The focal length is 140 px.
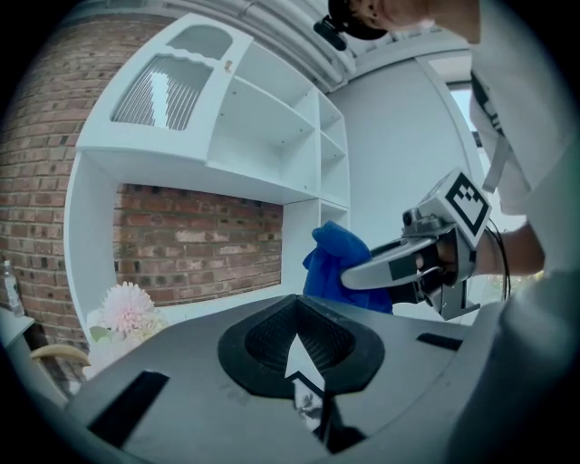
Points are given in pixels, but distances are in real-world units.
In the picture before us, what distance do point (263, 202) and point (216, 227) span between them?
27.1 cm

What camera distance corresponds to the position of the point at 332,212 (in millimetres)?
756

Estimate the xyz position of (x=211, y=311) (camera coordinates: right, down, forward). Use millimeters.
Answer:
(-321, 320, 445)

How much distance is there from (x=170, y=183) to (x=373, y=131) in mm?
1326

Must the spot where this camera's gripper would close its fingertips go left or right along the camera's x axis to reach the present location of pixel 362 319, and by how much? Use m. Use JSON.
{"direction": "right", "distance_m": 0.032}

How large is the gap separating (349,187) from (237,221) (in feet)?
2.00

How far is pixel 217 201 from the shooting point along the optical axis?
53.8 centimetres

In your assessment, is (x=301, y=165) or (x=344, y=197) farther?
(x=344, y=197)

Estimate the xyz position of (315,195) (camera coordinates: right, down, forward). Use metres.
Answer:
(0.087, -0.134, 0.505)

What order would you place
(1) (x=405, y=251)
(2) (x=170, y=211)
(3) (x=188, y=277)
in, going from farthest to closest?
(3) (x=188, y=277) → (2) (x=170, y=211) → (1) (x=405, y=251)

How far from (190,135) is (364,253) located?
0.36 meters

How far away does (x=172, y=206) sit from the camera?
1.362 feet

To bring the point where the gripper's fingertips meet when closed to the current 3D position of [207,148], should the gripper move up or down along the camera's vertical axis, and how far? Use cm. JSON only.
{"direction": "up", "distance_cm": 22.4}

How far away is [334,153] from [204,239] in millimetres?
787

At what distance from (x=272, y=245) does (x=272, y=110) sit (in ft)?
2.06

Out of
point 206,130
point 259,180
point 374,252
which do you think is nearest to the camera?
point 374,252

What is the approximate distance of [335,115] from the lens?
0.69 metres

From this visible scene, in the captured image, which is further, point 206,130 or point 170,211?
point 170,211

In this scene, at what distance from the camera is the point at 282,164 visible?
0.66m

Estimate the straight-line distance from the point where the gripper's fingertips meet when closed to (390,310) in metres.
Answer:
0.12

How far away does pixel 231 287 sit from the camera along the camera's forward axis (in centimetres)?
58.6

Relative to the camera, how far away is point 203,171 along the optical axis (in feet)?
0.91

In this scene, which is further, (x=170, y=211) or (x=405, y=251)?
(x=170, y=211)

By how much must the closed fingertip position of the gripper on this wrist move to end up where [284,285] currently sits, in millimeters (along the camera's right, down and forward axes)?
(-53, 231, 556)

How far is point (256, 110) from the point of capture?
1.311 ft

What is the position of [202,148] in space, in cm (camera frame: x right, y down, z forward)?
(-18.5, -16.8, 22.4)

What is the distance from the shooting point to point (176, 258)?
0.43 m
